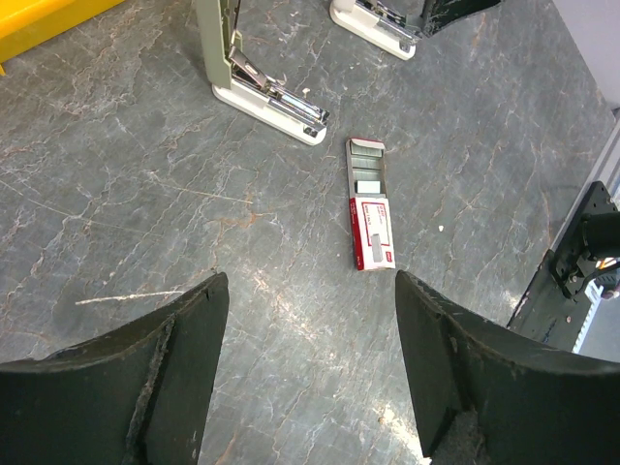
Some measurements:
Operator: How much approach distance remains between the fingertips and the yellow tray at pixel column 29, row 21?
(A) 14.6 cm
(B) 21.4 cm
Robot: A
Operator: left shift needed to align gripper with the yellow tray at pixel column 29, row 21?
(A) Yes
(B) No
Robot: A
